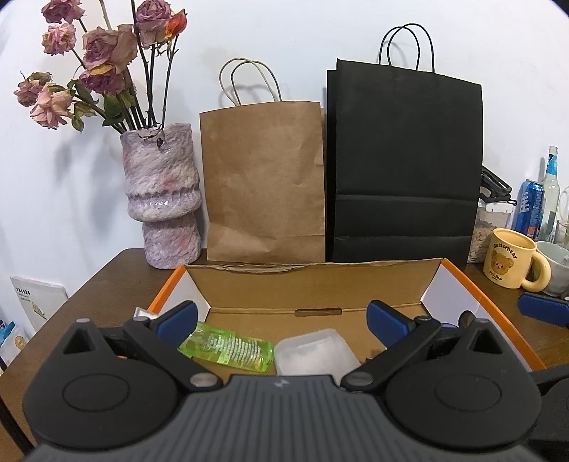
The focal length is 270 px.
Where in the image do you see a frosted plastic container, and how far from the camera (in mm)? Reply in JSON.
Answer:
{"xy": [312, 352], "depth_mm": 211}

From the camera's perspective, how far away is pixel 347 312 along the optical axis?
323mm

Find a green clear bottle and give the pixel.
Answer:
(228,350)

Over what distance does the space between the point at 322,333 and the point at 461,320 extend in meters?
0.16

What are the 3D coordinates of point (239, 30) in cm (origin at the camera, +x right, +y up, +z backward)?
(-7.9, 38.1, -37.3)

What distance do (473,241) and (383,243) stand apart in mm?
197

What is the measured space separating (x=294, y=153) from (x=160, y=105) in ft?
0.94

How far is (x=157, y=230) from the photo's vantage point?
0.41 meters

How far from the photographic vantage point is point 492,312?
0.636 feet

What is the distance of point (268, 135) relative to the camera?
0.40 metres

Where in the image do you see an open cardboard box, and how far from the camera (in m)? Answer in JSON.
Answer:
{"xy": [312, 281], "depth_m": 0.311}

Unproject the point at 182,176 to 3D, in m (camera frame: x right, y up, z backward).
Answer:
(-0.158, 0.097, -0.392)

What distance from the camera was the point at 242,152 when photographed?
0.41 metres

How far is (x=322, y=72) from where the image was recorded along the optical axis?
0.40 metres

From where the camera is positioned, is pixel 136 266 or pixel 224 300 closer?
pixel 224 300

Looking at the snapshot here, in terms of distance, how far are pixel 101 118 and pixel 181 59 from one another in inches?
8.91

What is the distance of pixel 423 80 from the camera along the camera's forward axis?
0.31 m

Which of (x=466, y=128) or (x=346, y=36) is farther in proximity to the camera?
(x=346, y=36)

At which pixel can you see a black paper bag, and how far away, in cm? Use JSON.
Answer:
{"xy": [406, 167], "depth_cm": 35.4}

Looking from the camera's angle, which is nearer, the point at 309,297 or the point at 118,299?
the point at 309,297

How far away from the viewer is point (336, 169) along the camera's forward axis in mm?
362

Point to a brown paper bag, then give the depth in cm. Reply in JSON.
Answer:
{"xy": [264, 180], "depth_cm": 41.7}
